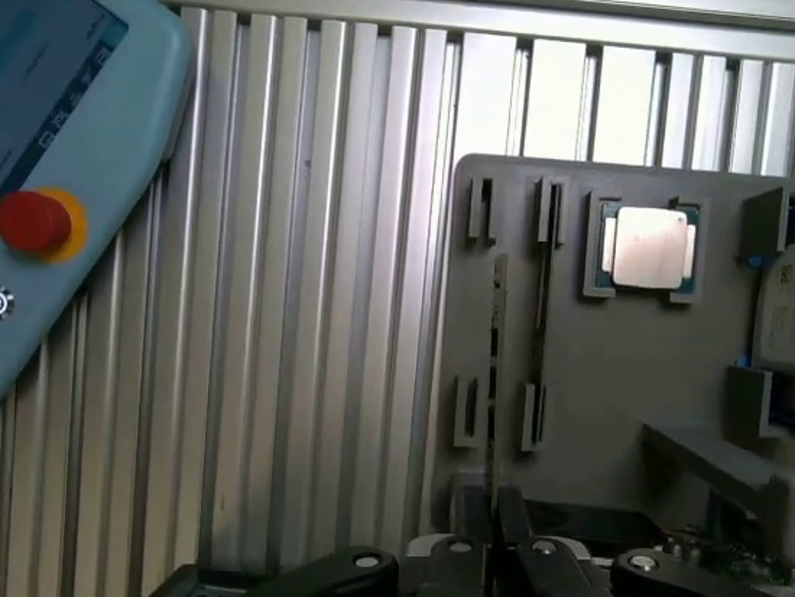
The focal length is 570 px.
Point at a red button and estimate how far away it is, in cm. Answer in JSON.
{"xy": [32, 221], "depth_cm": 26.7}
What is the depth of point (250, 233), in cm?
32.3
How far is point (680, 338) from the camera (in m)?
0.317
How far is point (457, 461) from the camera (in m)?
0.322
